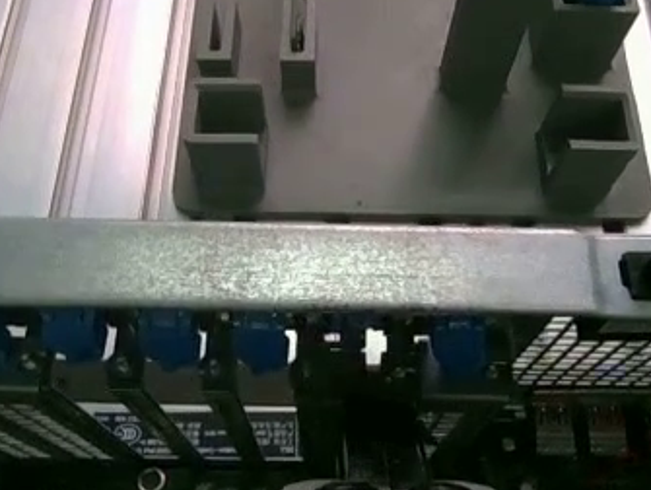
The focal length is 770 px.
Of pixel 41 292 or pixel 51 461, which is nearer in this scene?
pixel 41 292

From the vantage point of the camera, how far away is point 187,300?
133mm

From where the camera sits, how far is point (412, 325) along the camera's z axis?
17.0 centimetres

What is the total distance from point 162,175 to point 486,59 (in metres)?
0.151

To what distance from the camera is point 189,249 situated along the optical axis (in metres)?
0.136

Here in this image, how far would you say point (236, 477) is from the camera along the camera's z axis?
0.874 feet

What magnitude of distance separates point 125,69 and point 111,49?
0.014 m

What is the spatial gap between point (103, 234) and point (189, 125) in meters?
0.169

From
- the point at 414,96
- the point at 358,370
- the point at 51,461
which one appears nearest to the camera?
the point at 358,370

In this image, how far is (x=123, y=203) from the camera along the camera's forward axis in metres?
0.332

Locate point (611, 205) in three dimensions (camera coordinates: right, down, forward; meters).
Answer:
(0.123, -0.017, 0.326)

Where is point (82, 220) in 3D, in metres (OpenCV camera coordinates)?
(-0.044, -0.004, 0.138)

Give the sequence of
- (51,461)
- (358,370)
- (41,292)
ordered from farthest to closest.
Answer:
(51,461), (358,370), (41,292)

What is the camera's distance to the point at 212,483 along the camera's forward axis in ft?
0.870

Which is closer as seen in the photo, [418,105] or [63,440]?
[63,440]

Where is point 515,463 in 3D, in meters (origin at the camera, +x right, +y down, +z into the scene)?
(0.065, 0.074, 0.263)

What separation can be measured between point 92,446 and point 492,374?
0.427 feet

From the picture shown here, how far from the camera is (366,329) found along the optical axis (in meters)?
0.170

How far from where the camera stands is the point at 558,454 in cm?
25.5

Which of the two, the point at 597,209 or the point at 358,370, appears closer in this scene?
the point at 358,370

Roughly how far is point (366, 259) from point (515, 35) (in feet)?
0.686

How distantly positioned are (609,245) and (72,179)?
258mm

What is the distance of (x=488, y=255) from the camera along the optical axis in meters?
0.137
